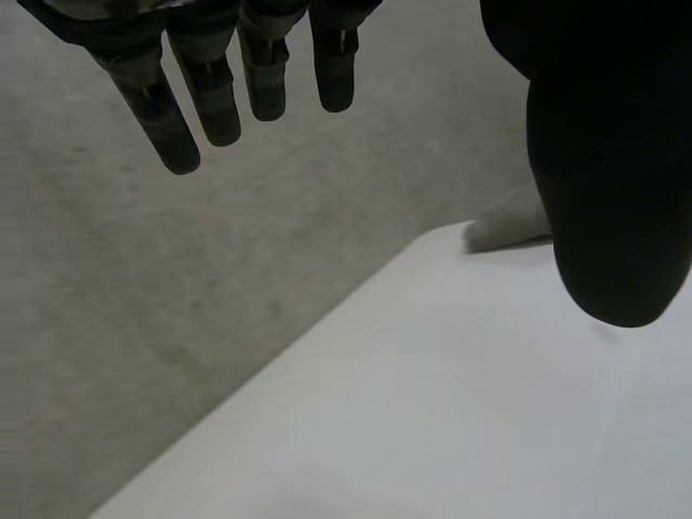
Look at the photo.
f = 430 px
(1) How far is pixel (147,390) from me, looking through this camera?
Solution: Approx. 61.1cm
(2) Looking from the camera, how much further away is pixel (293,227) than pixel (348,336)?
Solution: Approx. 16.6cm
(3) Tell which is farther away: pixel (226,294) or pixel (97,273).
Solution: Pixel (226,294)
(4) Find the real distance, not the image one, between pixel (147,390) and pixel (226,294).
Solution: Approx. 18.5cm
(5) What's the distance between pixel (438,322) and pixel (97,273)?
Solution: Approx. 47.0cm
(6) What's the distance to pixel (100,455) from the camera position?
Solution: Approx. 56.4cm
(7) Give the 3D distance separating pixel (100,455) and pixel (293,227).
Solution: Approx. 46.6cm
